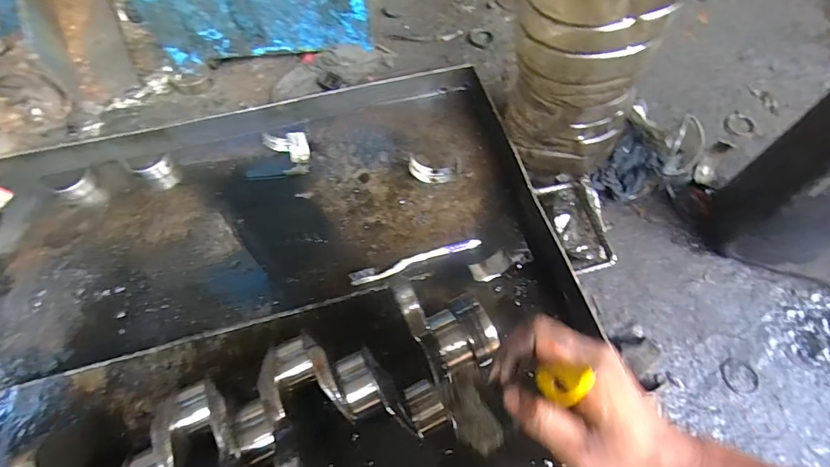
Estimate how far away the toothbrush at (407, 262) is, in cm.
56.8
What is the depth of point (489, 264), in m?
0.55
